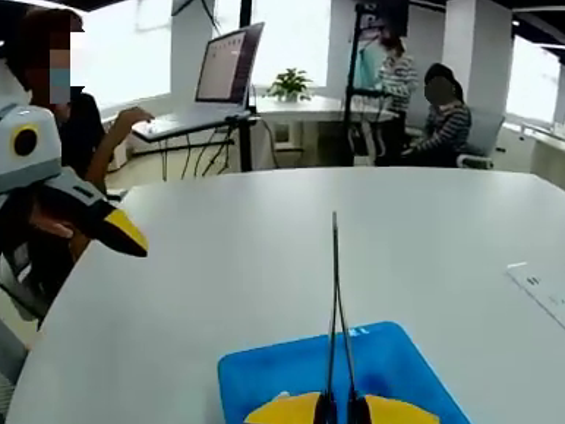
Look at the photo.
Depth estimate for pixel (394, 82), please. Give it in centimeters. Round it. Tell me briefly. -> Looking through the camera, pixel (394, 82) is about 191 cm away.
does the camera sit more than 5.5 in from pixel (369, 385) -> Yes.
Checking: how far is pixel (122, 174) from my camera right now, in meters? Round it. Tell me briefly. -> Looking through the camera, pixel (122, 174) is about 3.56 m away.
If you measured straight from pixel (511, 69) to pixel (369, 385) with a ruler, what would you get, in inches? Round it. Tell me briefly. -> A string stretched from pixel (511, 69) to pixel (369, 385) would measure 211 in.
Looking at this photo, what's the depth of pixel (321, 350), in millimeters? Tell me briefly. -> The range from the camera to pixel (321, 350) is 180 mm.
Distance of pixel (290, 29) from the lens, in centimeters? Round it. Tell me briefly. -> In camera coordinates, pixel (290, 29) has a depth of 376 cm.
